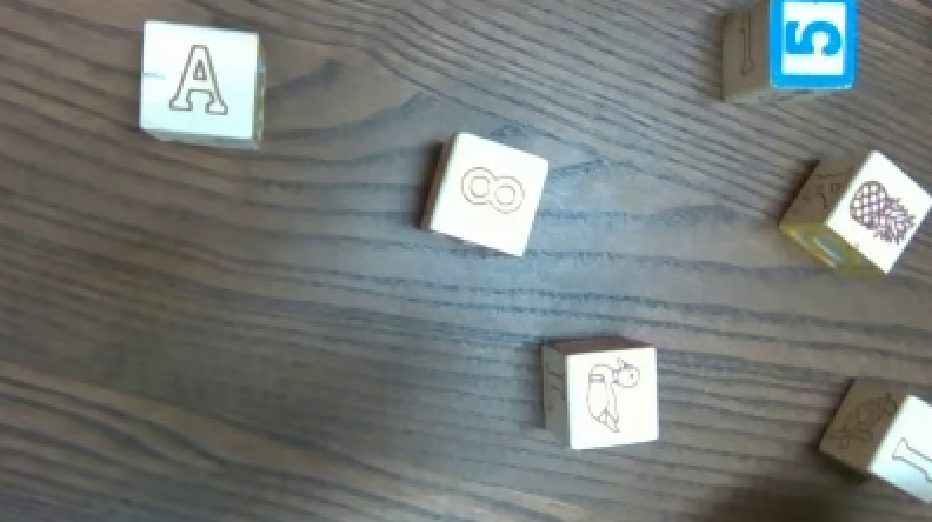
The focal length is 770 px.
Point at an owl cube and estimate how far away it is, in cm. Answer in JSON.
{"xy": [860, 210], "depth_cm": 25.0}
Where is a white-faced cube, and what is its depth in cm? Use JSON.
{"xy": [598, 372], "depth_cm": 23.8}
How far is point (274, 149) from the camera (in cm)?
24.3
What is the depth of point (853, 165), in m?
0.255
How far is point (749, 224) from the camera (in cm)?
27.6
